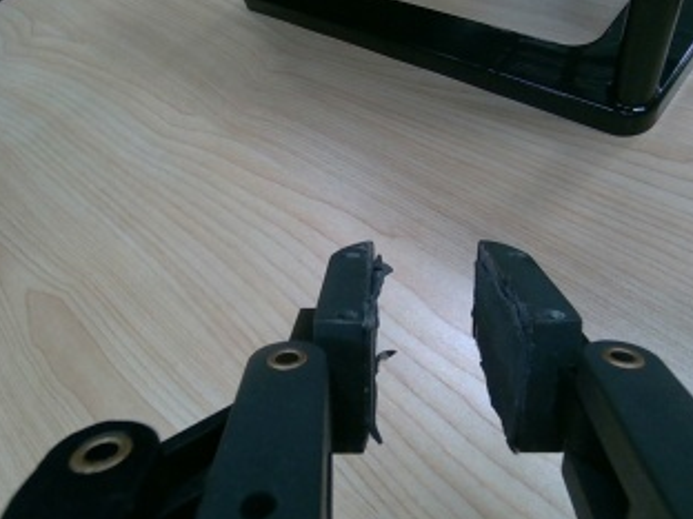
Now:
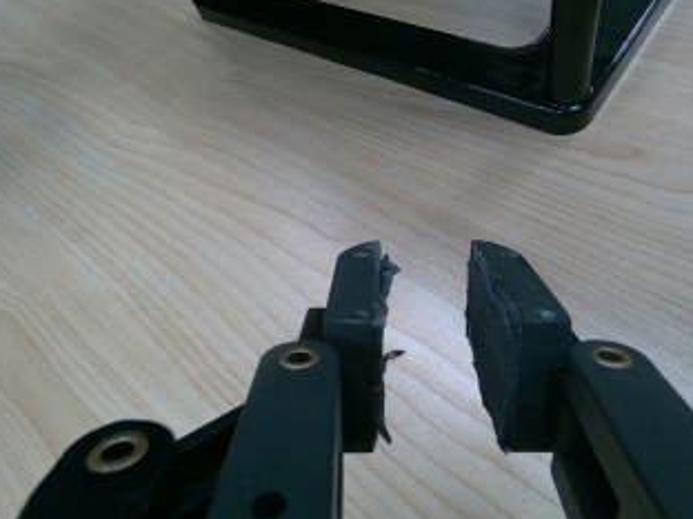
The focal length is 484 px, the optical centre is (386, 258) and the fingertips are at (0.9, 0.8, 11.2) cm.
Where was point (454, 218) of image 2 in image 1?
[512, 217]
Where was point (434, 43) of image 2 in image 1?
[492, 39]
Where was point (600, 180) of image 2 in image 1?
[665, 184]
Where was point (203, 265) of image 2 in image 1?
[254, 257]
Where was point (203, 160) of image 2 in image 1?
[252, 151]
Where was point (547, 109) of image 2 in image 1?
[611, 110]
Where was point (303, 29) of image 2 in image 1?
[355, 22]
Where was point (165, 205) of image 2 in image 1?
[215, 195]
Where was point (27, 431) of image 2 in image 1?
[81, 416]
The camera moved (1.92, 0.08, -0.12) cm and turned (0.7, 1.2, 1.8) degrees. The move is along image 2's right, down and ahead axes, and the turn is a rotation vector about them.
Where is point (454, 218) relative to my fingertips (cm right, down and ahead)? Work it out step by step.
Same point in image 1: (512, 217)
Lens distortion: small
Without the rotation = (512, 217) rotated by (-0.7, -1.2, -1.8) degrees = (500, 219)
Parallax in x = 500 - 454 = 46 px
Pixels from centre = 500 - 386 = 114 px
Depth = (focal length * move right - pixels from centre * move ahead) / parallax = (484 * 1.92 - 114 * (-0.12)) / 46 = (929.28 - (-13.68)) / 46 = 942.96 / 46 = 20.5 cm
Right of the camera = (x - centre x) * depth / focal length = (454 - 386) * 20.5 / 484 = 2.9 cm
Down from the camera = (y - centre y) * depth / focal length = (218 - 258) * 20.5 / 484 = -1.7 cm
From the fingertips = (right, down, depth) - fingertips = (2.9, -1.7, 20.5) - (0.9, 0.8, 11.2) = (2.0, -2.5, 9.3) cm
Would closing now pinch that exact spot? no
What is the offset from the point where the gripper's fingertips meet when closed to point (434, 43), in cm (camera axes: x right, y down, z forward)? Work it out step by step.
Same point in image 1: (492, 39)
Lens distortion: small
Without the rotation = (492, 39) rotated by (-0.7, -1.2, -1.8) degrees = (474, 44)
Parallax in x = 474 - 434 = 40 px
Pixels from centre = 474 - 386 = 88 px
Depth = (focal length * move right - pixels from centre * move ahead) / parallax = (484 * 1.92 - 88 * (-0.12)) / 40 = (929.28 - (-10.56)) / 40 = 939.84 / 40 = 23.5 cm
Right of the camera = (x - centre x) * depth / focal length = (434 - 386) * 23.5 / 484 = 2.3 cm
Down from the camera = (y - centre y) * depth / focal length = (43 - 258) * 23.5 / 484 = -10.4 cm
From the fingertips = (right, down, depth) - fingertips = (2.3, -10.4, 23.5) - (0.9, 0.8, 11.2) = (1.4, -11.2, 12.3) cm
Would closing now pinch that exact spot? no
